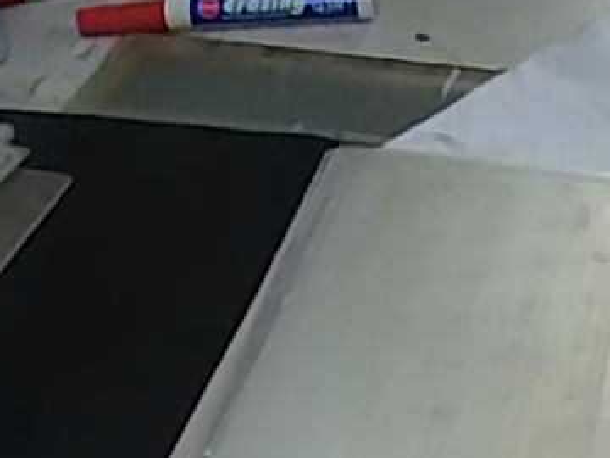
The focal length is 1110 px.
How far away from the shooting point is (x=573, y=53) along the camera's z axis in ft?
1.549

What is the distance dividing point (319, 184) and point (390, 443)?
0.393ft

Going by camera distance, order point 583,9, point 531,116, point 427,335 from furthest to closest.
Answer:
point 583,9 > point 531,116 > point 427,335

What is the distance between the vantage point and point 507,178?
1.258ft

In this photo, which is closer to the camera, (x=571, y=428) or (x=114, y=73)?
(x=571, y=428)

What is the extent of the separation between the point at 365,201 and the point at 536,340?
0.089 metres

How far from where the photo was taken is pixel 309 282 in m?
0.358

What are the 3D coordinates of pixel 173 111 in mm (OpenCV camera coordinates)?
(-57, -51, 487)

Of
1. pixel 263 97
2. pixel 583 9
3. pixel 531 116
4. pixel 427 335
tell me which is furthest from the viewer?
pixel 583 9

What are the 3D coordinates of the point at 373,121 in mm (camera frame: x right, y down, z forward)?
(29, -46, 468)

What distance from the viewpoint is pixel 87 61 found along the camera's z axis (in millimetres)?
528

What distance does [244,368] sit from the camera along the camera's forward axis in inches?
13.29

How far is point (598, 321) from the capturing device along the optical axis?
324 mm

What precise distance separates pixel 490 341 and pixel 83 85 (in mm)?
263

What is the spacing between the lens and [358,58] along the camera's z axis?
1.671 ft

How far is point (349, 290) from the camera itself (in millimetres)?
353

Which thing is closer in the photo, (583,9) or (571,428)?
(571,428)

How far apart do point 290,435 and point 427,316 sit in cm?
5.7

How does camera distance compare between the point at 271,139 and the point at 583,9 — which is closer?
the point at 271,139

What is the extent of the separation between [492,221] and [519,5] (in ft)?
0.763

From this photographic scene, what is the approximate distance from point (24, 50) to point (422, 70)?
192mm

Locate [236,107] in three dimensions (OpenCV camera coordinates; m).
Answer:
(-0.029, -0.052, 0.481)

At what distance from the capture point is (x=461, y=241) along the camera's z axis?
0.361 metres
